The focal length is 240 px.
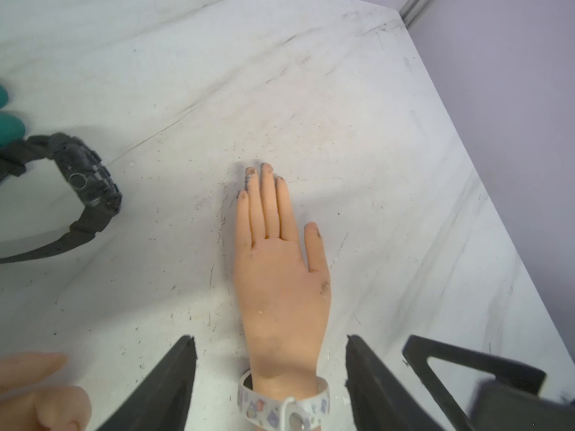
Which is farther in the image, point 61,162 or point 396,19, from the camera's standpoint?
point 396,19

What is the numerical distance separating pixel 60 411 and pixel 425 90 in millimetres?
605

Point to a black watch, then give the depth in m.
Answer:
(83, 179), 0.147 m

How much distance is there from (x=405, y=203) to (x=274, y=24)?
302 mm

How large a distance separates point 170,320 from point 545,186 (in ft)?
1.96

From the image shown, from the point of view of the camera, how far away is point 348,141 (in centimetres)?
33.7

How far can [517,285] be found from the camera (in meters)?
0.40

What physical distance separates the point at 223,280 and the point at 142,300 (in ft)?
0.21

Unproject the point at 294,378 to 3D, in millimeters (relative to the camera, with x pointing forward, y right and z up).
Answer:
(171, 4, -107)

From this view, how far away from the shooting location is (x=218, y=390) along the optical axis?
18.9 centimetres

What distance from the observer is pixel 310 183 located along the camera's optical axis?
0.29 m

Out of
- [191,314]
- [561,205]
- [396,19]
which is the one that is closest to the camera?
[191,314]

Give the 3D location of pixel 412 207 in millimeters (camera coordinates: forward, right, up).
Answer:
(352, 175, 11)

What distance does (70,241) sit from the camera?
0.16m

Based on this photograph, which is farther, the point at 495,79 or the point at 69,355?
the point at 495,79

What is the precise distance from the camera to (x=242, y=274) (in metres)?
0.19

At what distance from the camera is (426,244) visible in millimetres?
342

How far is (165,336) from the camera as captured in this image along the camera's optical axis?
0.18 m
